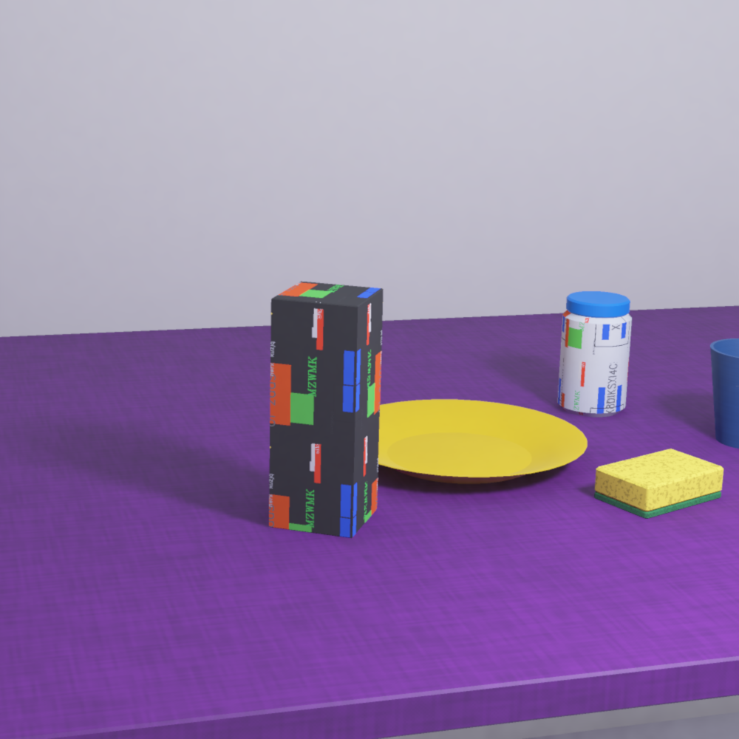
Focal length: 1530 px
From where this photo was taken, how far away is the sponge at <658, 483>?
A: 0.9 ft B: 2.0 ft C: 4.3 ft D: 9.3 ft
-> C
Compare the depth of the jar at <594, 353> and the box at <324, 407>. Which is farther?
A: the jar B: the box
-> A
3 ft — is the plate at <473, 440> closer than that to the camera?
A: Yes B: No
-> B
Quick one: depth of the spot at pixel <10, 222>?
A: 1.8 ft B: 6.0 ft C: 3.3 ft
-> B
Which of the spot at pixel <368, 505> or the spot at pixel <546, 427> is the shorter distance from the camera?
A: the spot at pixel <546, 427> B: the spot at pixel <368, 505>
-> B
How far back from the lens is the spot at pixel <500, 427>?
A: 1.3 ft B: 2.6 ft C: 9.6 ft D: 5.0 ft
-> D
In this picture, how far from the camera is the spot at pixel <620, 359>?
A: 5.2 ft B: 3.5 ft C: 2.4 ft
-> A
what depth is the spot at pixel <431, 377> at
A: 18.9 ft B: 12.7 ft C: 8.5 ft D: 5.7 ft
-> D
